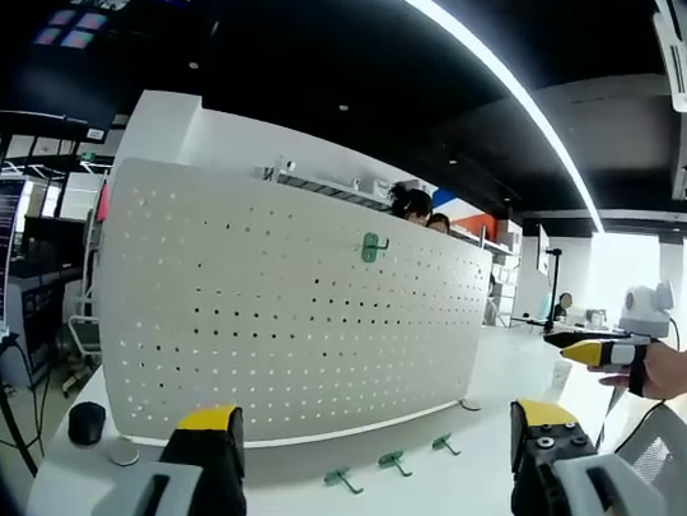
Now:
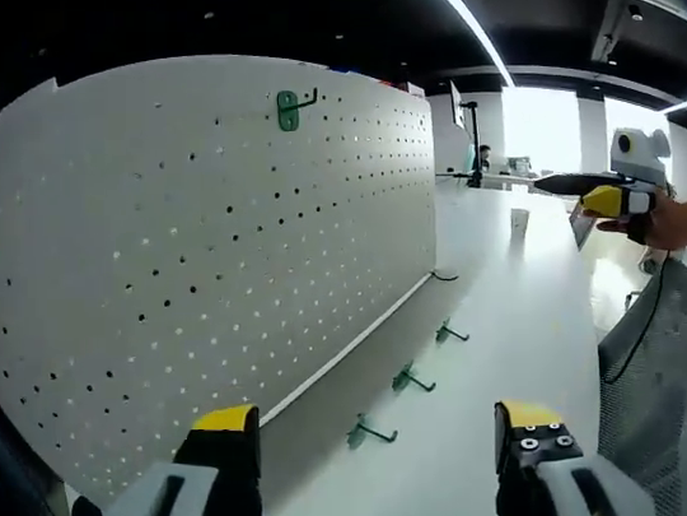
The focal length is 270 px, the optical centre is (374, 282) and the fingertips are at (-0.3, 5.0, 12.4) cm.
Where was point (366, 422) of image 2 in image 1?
[345, 474]
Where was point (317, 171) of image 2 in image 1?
[382, 295]
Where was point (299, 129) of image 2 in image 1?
[375, 262]
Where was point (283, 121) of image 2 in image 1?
[365, 254]
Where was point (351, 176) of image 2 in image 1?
[407, 305]
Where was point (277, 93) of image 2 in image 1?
[366, 233]
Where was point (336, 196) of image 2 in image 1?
[390, 317]
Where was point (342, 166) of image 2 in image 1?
[402, 296]
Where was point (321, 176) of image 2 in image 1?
[384, 299]
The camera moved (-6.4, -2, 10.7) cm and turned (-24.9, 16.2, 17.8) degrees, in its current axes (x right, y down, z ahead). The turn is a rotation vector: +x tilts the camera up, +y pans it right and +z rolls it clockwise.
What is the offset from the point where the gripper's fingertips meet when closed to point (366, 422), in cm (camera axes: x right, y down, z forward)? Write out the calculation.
In image 1: (345, 474)
Lens distortion: too large to triangulate
Estimated depth ≈ 26.7 cm
Right of the camera ≈ -0.9 cm
Down from the camera ≈ 15.3 cm
Offset = (right, down, depth) − fingertips = (-0.9, 15.3, 26.7) − (-0.3, 5.0, 12.4) = (-0.6, 10.3, 14.3) cm
Between the fingers? no
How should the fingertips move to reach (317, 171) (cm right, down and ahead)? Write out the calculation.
In image 1: (382, 295)
Lens distortion: too large to triangulate
Estimated depth ≈ 26.7 cm
Right of the camera ≈ -6.1 cm
Down from the camera ≈ -11.8 cm
Offset = (right, down, depth) − fingertips = (-6.1, -11.8, 26.7) − (-0.3, 5.0, 12.4) = (-5.8, -16.8, 14.3) cm
Between the fingers? no
